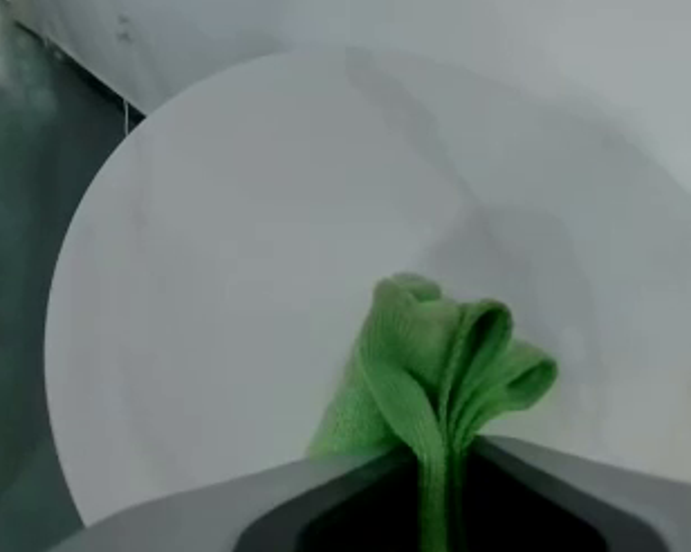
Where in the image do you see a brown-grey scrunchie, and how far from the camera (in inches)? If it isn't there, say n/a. n/a
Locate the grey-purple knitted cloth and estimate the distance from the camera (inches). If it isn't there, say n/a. n/a
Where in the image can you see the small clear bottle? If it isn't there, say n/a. n/a
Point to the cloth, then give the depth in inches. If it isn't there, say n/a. <449, 364>, 4 in
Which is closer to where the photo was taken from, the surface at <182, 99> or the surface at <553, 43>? The surface at <182, 99>
